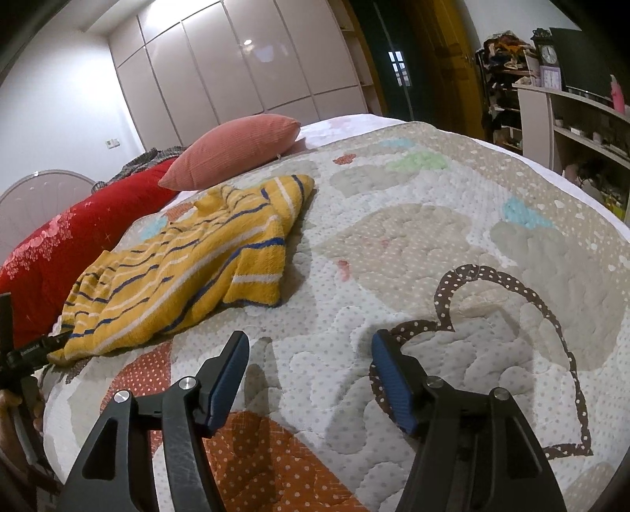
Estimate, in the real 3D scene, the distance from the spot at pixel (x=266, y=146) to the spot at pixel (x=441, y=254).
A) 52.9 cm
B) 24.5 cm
A) 52.9 cm

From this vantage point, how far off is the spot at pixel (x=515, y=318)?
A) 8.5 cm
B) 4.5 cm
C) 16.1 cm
A) 8.5 cm

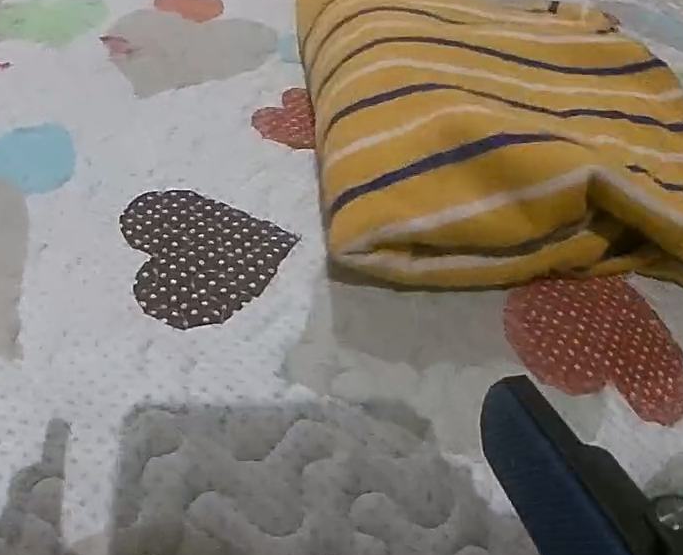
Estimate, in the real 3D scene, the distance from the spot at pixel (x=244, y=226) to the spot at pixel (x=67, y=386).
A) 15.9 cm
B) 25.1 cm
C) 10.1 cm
C) 10.1 cm

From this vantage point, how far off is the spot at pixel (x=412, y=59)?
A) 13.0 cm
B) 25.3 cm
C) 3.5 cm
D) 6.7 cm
B) 25.3 cm

